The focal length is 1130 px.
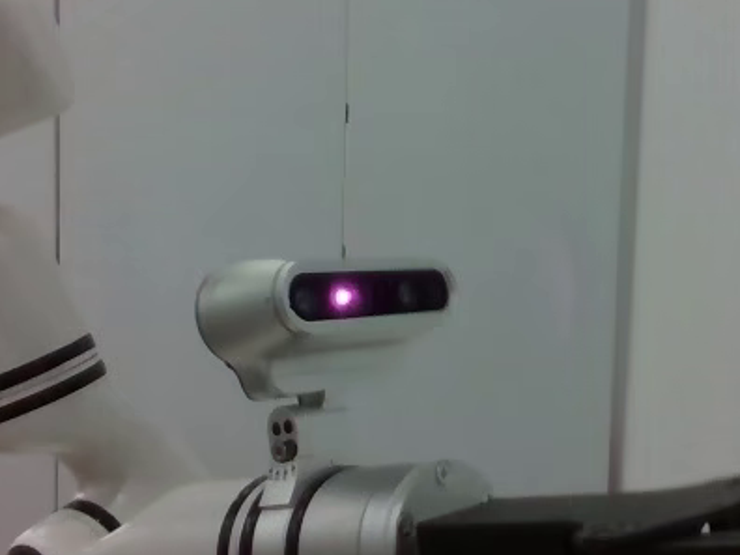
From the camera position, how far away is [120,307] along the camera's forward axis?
4.977ft

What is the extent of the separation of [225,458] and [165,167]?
398 mm

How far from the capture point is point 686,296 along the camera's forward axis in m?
1.27

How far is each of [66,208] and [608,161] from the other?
0.71 m

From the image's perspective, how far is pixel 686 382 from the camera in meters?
1.27

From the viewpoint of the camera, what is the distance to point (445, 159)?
1.48 m

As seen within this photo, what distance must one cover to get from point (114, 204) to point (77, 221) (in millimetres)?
53

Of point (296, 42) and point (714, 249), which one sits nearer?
point (714, 249)

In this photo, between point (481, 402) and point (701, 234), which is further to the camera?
point (481, 402)

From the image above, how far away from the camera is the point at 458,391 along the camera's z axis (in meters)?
1.52

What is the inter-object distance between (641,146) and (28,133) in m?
0.79

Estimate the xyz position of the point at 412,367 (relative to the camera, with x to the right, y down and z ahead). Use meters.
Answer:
(0.056, 0.121, 1.516)

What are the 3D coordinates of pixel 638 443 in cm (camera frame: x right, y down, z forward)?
(34.8, 21.6, 145.2)

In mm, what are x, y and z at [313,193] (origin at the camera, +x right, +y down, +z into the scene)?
(-75, -111, 1491)

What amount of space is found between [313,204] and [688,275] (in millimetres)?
501

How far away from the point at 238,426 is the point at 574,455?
457mm

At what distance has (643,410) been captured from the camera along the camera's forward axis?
142.6 cm

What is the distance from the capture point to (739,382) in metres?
1.12

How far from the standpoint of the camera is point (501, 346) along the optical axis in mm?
1512

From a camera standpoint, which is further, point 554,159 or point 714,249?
point 554,159

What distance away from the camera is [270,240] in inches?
59.05
